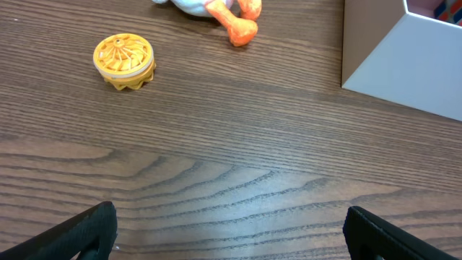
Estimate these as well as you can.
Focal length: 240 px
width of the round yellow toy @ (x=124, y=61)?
about 50 mm
